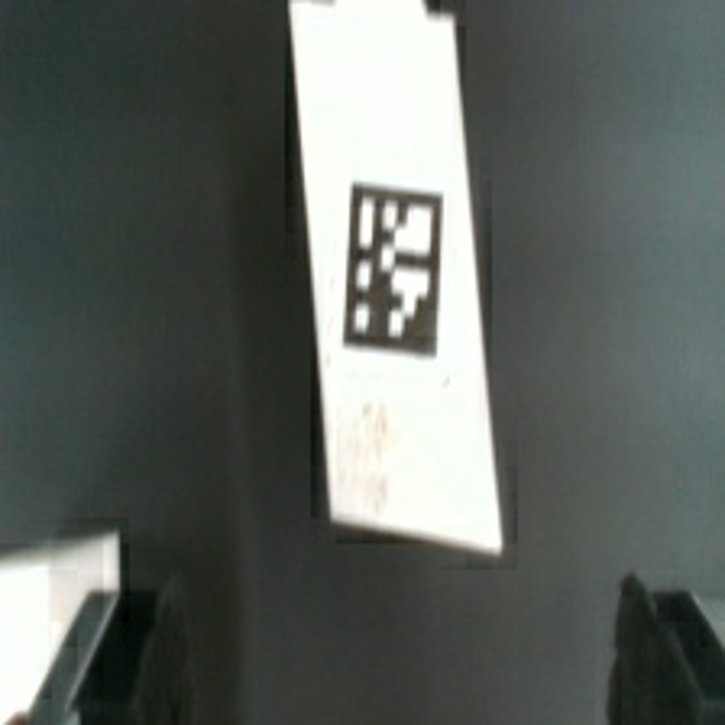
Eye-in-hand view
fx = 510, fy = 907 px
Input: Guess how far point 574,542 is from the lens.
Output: That's 139mm.
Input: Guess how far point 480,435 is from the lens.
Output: That's 107mm.
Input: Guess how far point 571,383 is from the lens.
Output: That's 141mm.
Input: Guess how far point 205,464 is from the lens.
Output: That's 144mm.
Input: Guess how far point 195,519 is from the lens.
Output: That's 143mm.
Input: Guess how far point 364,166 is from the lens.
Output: That's 112mm.
